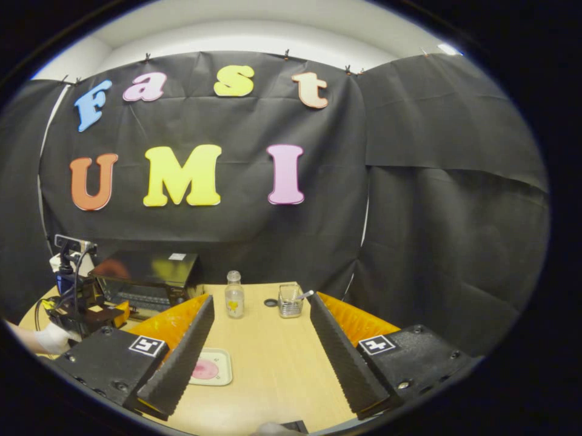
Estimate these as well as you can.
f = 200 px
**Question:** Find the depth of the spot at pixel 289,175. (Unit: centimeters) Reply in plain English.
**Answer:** The range from the camera to the spot at pixel 289,175 is 85.7 centimetres.

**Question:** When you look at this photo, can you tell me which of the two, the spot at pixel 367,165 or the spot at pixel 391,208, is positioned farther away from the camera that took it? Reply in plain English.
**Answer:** Between the spot at pixel 367,165 and the spot at pixel 391,208, the more distant from the lens is the spot at pixel 367,165.

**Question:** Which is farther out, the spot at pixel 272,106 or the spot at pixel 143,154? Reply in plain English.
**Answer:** Between the spot at pixel 272,106 and the spot at pixel 143,154, the greater distance from the camera belongs to the spot at pixel 272,106.

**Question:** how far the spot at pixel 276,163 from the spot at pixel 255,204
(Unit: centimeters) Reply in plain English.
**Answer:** The spot at pixel 276,163 and the spot at pixel 255,204 sit about 22.6 centimetres from each other.

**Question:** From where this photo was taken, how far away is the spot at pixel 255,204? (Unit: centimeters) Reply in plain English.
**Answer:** The camera's distance to the spot at pixel 255,204 comes out to 83.3 centimetres.

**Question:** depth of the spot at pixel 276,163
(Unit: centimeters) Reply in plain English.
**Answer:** The camera is separated from the spot at pixel 276,163 by 83.5 centimetres.

